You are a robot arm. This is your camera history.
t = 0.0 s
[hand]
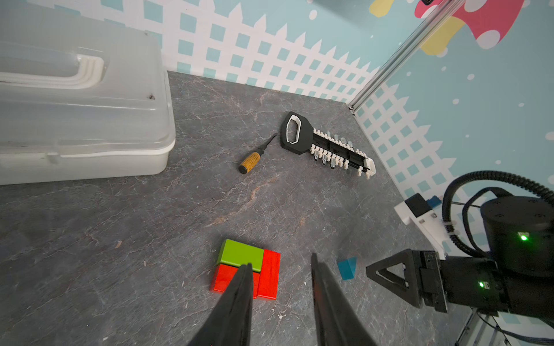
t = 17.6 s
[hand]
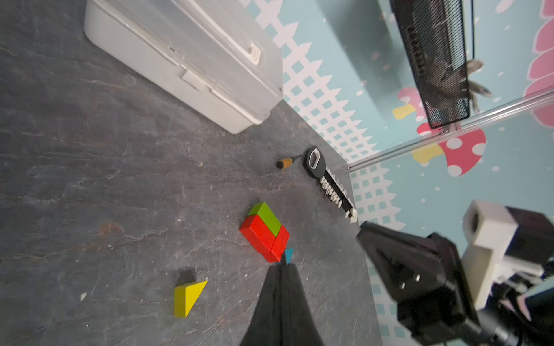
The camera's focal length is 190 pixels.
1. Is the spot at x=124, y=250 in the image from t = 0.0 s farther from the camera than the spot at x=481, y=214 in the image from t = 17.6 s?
yes
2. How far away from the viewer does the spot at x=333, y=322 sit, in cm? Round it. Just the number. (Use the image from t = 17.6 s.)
46
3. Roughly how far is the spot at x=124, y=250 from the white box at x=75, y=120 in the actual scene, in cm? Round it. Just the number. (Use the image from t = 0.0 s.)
15
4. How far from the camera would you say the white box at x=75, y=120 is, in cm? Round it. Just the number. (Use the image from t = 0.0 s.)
19
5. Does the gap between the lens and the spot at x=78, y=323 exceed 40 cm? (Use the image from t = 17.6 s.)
no
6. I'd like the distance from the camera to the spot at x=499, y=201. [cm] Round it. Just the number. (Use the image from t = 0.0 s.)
23
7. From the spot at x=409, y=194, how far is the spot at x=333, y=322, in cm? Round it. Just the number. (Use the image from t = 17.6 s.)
60
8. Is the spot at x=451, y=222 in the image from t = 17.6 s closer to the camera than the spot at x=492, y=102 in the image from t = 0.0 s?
no
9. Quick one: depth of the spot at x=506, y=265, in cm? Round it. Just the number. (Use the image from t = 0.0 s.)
23
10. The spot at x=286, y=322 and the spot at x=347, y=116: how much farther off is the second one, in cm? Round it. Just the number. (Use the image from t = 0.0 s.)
45
